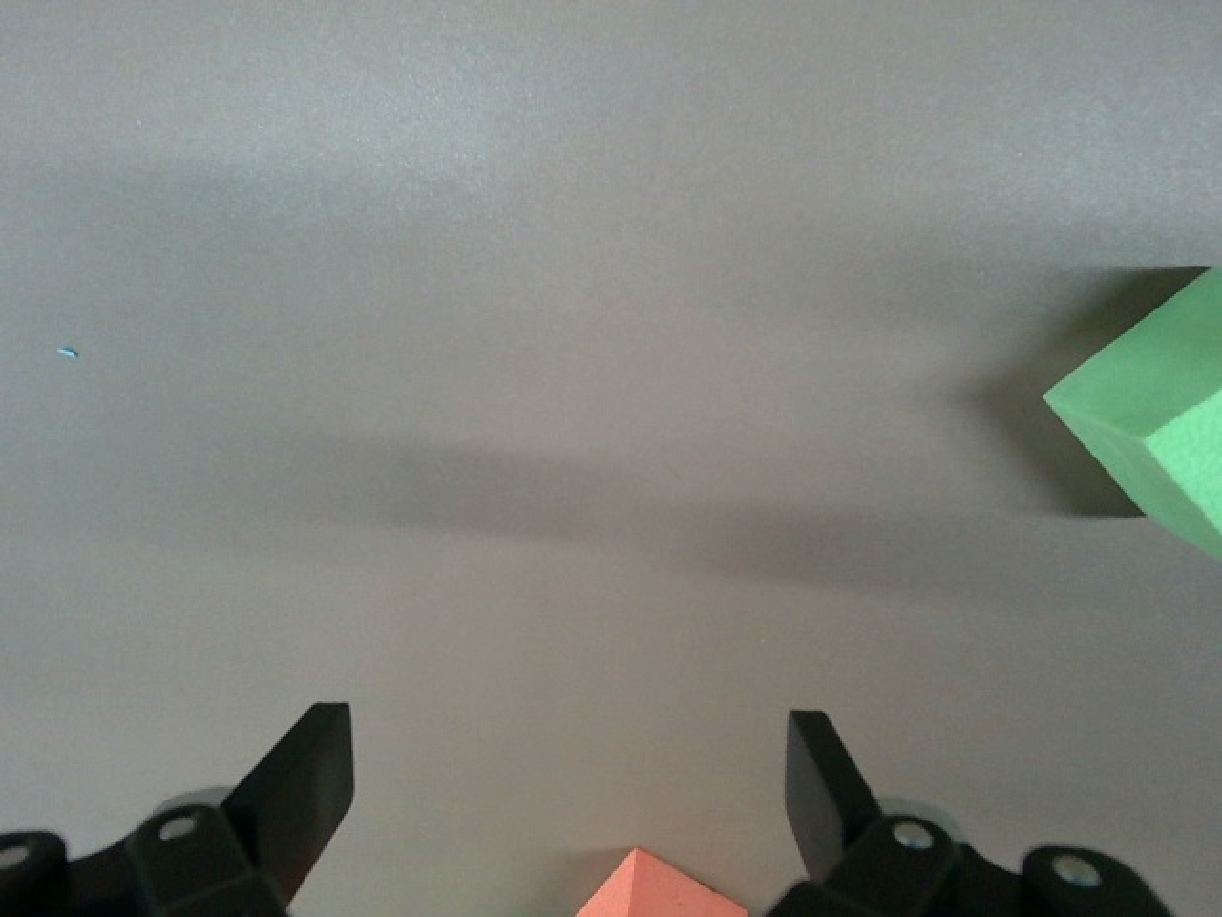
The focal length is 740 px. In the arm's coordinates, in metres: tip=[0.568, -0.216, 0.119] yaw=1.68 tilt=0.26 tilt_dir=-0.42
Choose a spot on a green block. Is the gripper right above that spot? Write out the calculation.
Green block: at (1142, 402)
Going straight down, the gripper lands at: (633, 528)
Offset right in the picture ~ 0.147 m
Offset up in the picture ~ 0.061 m
Picture right, in the arm's axes = (cos(yaw), sin(yaw)) = (cos(1.68), sin(1.68)) = (-0.109, 0.994)
Picture up, in the arm's axes = (-sin(yaw), cos(yaw)) = (-0.994, -0.109)
Move = offset right * picture right + offset up * picture up = 0.147 * (-0.109, 0.994) + 0.061 * (-0.994, -0.109) = (-0.077, 0.139) m
New position = tip + move = (0.568, -0.216) + (-0.077, 0.139) = (0.491, -0.077) m
Length of the move = sqrt((-0.077)**2 + 0.139**2) = 0.159 m
Lined up (within 0.02 m)? 0.159 >= 0.02, so no
